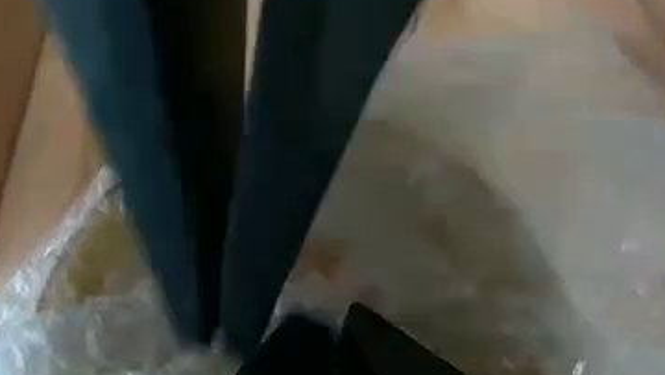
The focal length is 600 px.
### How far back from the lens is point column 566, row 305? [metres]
0.187 m

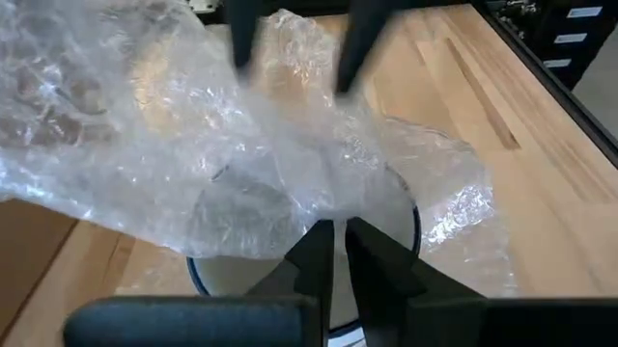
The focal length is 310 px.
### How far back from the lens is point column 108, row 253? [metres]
0.235 m

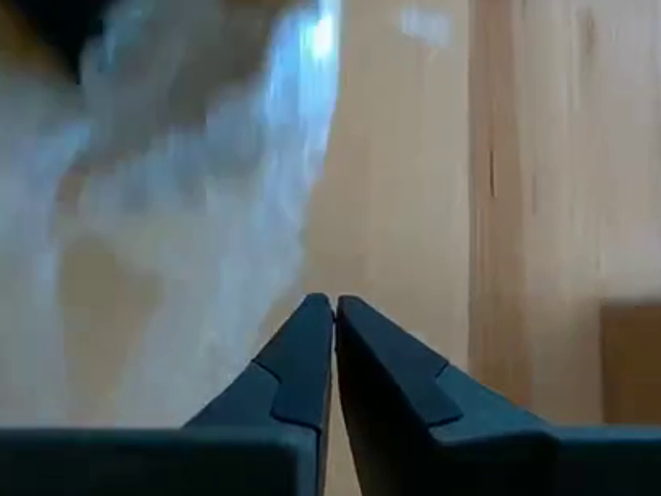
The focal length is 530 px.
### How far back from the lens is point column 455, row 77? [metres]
0.204 m

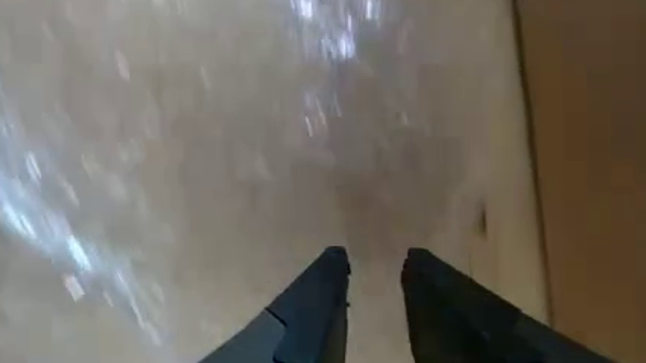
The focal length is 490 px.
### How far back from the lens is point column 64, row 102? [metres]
0.108 m

